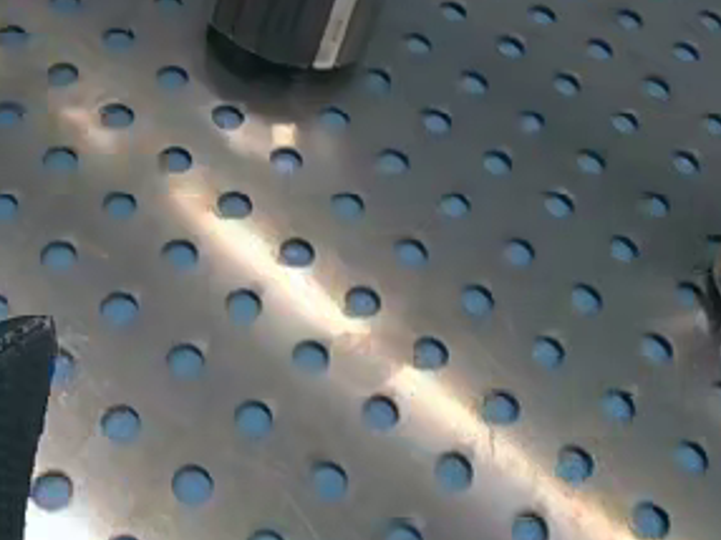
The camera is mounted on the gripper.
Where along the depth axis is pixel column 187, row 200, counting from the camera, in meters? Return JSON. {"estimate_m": 0.194}
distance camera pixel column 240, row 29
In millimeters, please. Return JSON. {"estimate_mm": 204}
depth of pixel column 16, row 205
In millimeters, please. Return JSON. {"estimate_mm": 184}
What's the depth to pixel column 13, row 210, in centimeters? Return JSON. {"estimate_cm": 18.4}
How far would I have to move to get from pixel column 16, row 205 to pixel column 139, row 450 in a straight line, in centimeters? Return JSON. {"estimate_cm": 5.4}
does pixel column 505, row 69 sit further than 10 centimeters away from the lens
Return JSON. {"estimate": true}
